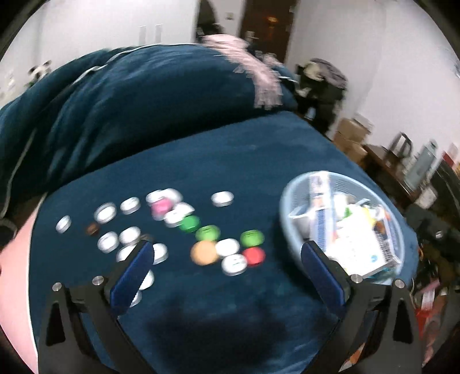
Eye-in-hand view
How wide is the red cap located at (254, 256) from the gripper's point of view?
3.1 cm.

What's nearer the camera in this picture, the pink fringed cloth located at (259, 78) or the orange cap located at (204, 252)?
The orange cap.

